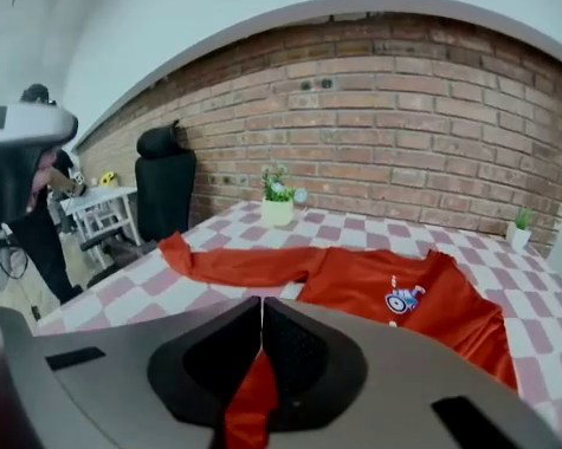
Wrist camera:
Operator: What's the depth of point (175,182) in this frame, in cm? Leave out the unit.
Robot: 76.5
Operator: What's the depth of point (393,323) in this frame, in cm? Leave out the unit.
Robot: 24.0
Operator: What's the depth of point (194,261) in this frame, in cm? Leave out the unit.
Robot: 36.8
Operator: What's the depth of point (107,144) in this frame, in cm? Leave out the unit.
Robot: 124.6
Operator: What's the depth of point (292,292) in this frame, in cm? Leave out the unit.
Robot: 31.9
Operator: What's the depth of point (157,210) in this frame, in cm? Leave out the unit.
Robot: 83.3
